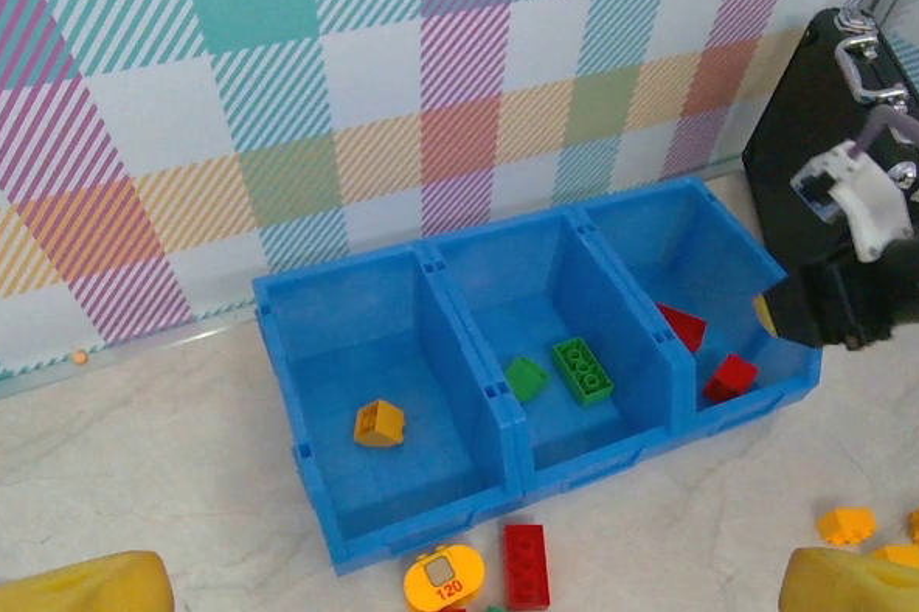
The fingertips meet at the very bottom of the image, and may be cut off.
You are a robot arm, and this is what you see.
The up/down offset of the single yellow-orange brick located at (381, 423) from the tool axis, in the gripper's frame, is 22 cm down.
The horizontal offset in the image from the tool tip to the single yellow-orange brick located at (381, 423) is 8 cm left.
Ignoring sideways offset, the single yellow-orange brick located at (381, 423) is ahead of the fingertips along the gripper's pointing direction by 39 cm.
